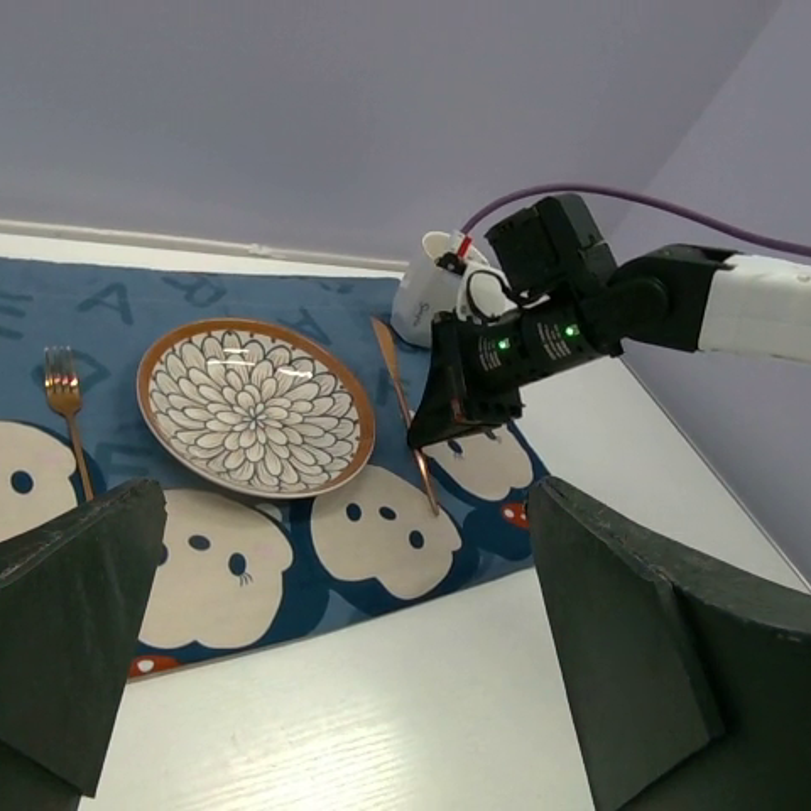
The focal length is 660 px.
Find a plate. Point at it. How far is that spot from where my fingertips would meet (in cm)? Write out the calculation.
Where the fingertips would meet: at (345, 487), depth ≈ 14.9 cm
Plate: at (244, 397), depth ≈ 59.0 cm
Forward = object depth − fingertip depth = 59.0 − 14.9 = 44.1 cm
Right of the fingertips ≈ -10.8 cm
Down from the fingertips ≈ -3.2 cm
Straight-line distance = √(forward² + right² + down²) = √(44.1² + (-10.8)² + (-3.2)²) = 45.5 cm
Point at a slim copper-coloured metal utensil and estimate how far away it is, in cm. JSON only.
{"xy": [387, 342], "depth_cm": 73.8}
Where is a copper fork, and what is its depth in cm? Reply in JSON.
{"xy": [59, 375], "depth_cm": 53.3}
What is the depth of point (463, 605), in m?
0.536
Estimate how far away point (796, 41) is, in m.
0.773
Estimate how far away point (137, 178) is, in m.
0.674
